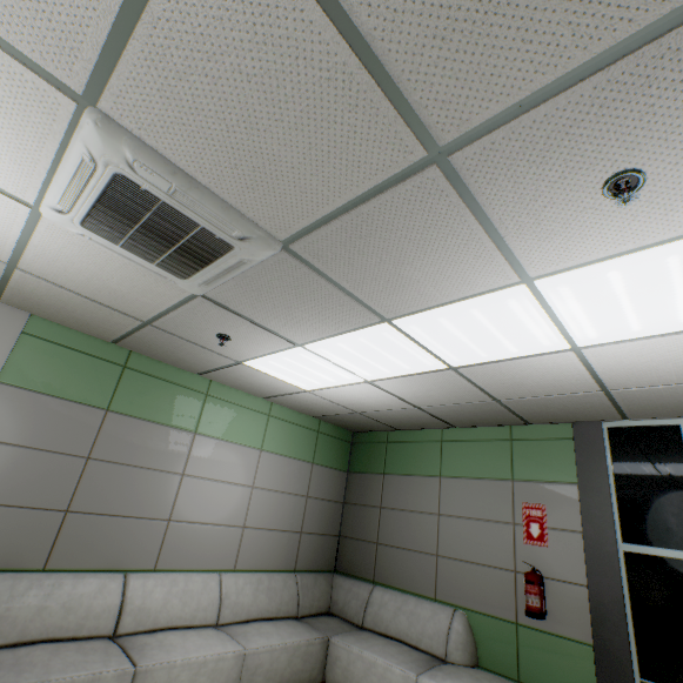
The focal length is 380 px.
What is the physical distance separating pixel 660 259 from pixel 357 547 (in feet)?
17.7

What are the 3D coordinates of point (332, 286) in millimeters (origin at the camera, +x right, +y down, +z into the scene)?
(-60, -356, 2481)

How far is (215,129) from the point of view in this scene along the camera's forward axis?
1.57 m

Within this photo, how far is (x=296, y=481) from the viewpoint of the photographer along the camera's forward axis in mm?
5577

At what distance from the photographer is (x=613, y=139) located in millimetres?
1348

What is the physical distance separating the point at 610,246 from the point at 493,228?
0.57 m

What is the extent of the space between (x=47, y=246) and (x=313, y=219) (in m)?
1.91

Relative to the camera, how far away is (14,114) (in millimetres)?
1655

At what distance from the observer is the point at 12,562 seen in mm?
3256

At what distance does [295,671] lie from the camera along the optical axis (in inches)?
157

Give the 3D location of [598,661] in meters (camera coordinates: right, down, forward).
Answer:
(2.42, 3.01, 3.38)

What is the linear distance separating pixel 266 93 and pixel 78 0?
1.97 ft

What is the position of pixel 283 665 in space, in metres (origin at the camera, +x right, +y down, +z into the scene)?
(-0.61, 3.46, 3.89)

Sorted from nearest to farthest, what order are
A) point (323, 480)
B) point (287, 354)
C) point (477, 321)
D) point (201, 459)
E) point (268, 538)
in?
point (477, 321)
point (287, 354)
point (201, 459)
point (268, 538)
point (323, 480)

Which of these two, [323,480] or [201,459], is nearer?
[201,459]

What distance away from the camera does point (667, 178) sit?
1446 mm

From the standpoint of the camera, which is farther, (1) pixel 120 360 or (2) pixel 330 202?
(1) pixel 120 360

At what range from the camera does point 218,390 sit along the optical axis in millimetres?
4960

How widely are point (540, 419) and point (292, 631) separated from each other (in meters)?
3.81

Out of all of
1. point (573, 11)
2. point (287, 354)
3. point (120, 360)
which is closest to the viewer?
point (573, 11)

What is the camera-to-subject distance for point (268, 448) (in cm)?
534

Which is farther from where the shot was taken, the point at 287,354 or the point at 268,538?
the point at 268,538

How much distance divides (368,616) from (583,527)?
9.50 feet
